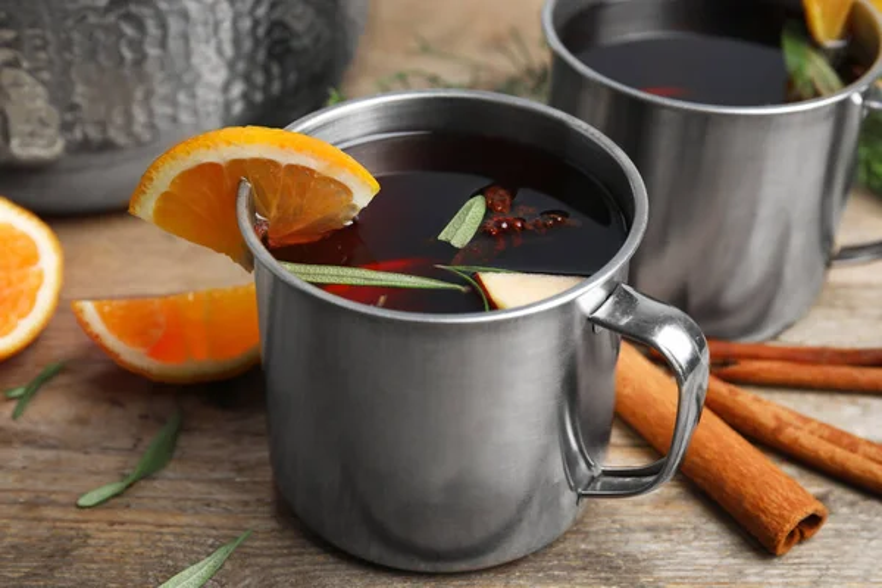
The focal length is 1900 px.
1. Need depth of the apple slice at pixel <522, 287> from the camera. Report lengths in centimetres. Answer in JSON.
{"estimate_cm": 38.9}
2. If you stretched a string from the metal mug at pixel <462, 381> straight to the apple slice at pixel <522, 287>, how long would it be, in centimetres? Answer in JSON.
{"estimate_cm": 2.6}
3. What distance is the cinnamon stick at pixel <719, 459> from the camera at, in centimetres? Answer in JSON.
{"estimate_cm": 43.0}
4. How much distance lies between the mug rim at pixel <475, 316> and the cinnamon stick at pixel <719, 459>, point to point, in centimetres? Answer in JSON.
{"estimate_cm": 9.3}
